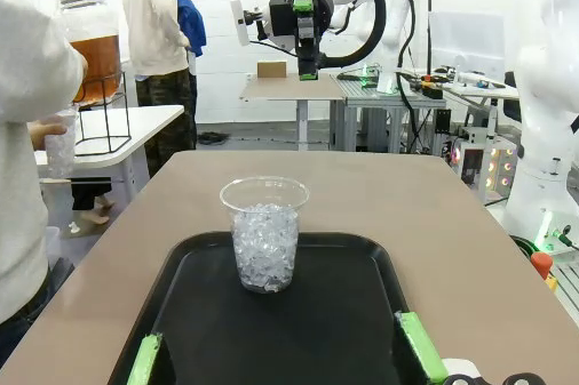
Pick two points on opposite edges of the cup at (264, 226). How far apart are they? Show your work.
Physical span ≈ 12.7 cm
Opposite edges: (264, 176), (264, 293)
Span in the image = 293 - 176 = 117 px
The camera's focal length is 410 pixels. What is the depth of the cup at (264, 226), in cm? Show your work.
Distance from the camera = focal length × physical span / span in the image = 410 × 12.7 / 117 = 44.5 cm
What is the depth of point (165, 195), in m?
0.681
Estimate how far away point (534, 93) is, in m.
0.662
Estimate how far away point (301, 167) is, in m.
0.799
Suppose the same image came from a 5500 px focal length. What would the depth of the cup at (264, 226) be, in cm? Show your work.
Distance from the camera = focal length × physical span / span in the image = 5500 × 12.7 / 117 = 597.0 cm
